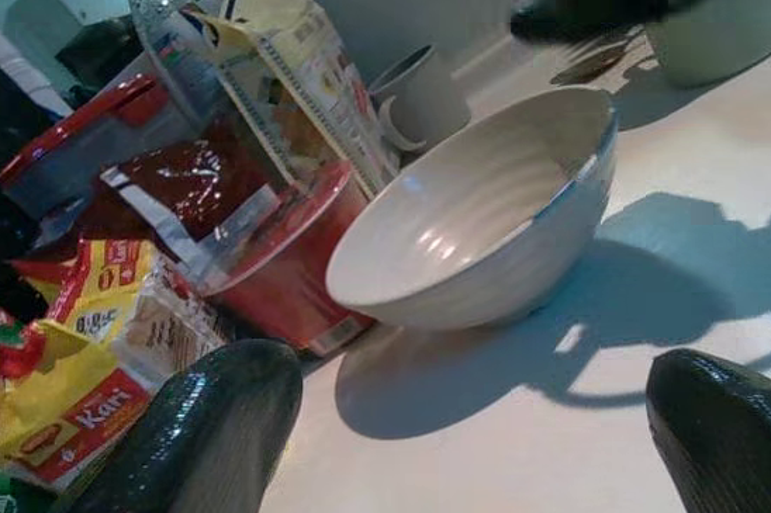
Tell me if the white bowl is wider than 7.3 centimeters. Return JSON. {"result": true}
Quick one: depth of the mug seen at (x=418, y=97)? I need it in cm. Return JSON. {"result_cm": 56.5}
